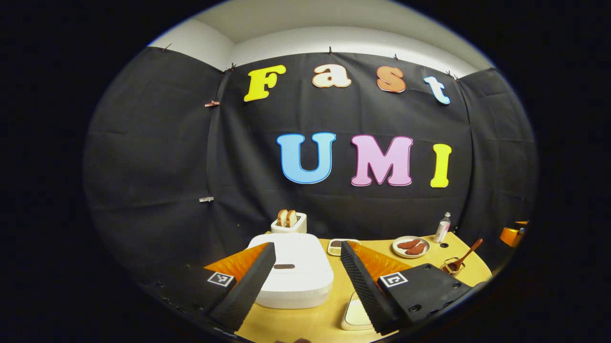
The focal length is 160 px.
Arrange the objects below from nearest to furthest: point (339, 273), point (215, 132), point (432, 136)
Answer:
point (339, 273)
point (432, 136)
point (215, 132)

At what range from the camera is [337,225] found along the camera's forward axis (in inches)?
32.02

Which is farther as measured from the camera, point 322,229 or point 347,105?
point 322,229

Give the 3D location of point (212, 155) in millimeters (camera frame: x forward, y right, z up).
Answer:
(877, -622, 142)

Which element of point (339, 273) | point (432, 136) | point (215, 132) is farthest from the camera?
point (215, 132)

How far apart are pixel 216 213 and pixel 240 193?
25.7 cm

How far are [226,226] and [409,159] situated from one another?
49.38 inches

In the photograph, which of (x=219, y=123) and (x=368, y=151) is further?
(x=219, y=123)

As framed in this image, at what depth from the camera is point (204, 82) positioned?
713 mm

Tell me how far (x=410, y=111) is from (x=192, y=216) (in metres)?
1.486

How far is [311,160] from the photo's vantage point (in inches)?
32.57

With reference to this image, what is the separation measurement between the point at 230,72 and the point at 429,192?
1.753 meters

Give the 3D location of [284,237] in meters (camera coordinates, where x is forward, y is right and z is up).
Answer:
(0.495, -0.077, -0.257)

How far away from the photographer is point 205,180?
33.49 inches

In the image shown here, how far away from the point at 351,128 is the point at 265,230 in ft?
2.944

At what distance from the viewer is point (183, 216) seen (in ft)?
2.137

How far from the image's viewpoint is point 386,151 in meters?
0.720

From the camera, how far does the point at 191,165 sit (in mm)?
741

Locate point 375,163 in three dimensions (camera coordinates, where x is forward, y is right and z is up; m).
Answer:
(0.739, 0.366, 0.066)

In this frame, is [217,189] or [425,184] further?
[217,189]

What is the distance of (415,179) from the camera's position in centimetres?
68.4

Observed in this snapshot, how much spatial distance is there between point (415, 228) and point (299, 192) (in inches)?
29.57

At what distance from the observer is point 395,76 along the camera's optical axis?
0.648 m
